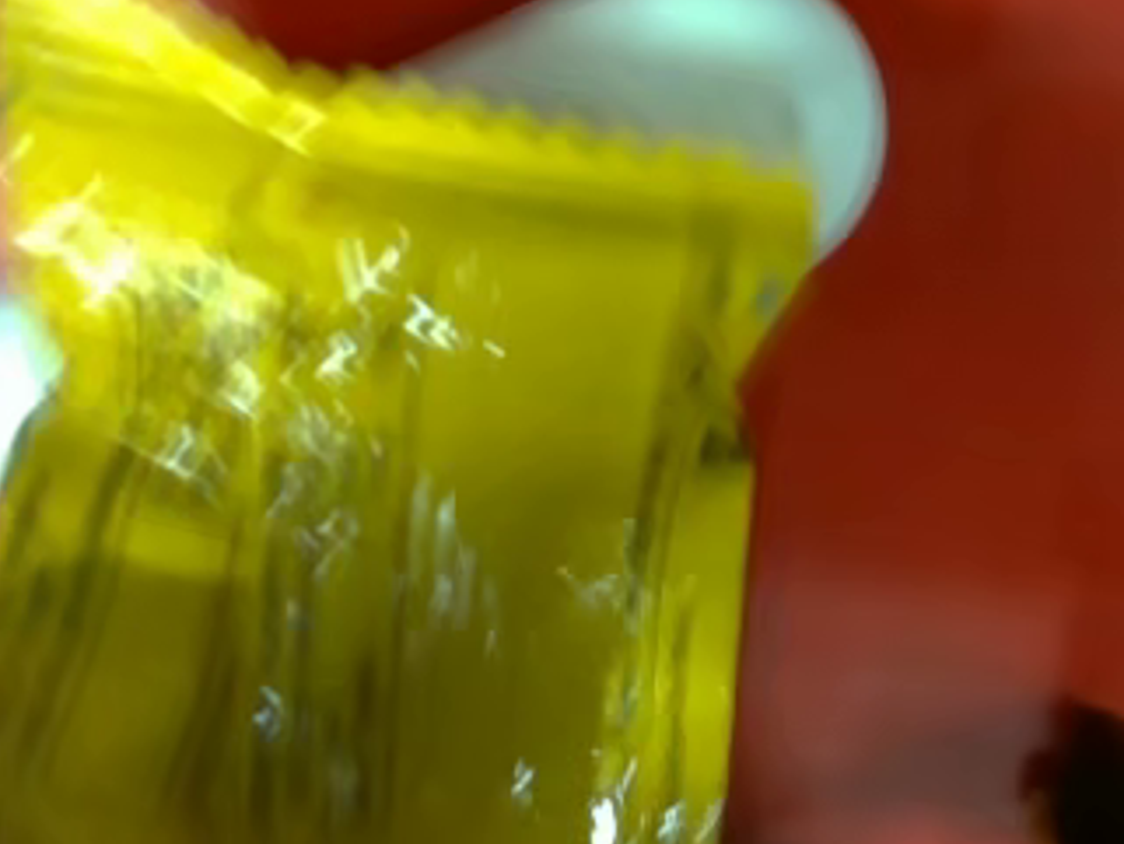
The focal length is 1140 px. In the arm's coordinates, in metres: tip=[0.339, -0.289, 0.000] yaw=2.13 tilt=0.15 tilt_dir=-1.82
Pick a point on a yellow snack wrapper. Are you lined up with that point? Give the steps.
Yellow snack wrapper: pixel (334, 761)
Going straight down, the gripper lands at: (674, 740)
Gap right in the picture ≈ -0.018 m
Gap up in the picture ≈ 0.018 m
Picture right, in the arm's axes = (cos(yaw), sin(yaw)) = (cos(2.13), sin(2.13)) = (-0.531, 0.848)
Picture up, in the arm's axes = (-sin(yaw), cos(yaw)) = (-0.848, -0.531)
Move = gap right × picture right + gap up × picture up = -0.018 × (-0.531, 0.848) + 0.018 × (-0.848, -0.531) = (-0.006, -0.025) m
Goal = tip + move = (0.339, -0.289) + (-0.006, -0.025) = (0.333, -0.314) m
Length of the move = √((-0.006)² + (-0.025)²) = 0.026 m
Lined up (within 0.02 m)? 0.026 ≥ 0.02, so no
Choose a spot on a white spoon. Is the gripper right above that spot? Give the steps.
White spoon: pixel (691, 47)
Going straight down, the gripper lands at: (674, 740)
Gap right in the picture ≈ 0.001 m
Gap up in the picture ≈ 0.058 m
Picture right, in the arm's axes = (cos(yaw), sin(yaw)) = (cos(2.13), sin(2.13)) = (-0.531, 0.848)
Picture up, in the arm's axes = (-sin(yaw), cos(yaw)) = (-0.848, -0.531)
Move = gap right × picture right + gap up × picture up = 0.001 × (-0.531, 0.848) + 0.058 × (-0.848, -0.531) = (-0.050, -0.030) m
Goal = tip + move = (0.339, -0.289) + (-0.050, -0.030) = (0.289, -0.319) m
Length of the move = √((-0.050)² + (-0.030)²) = 0.058 m
Lined up (within 0.02 m)? 0.058 ≥ 0.02, so no
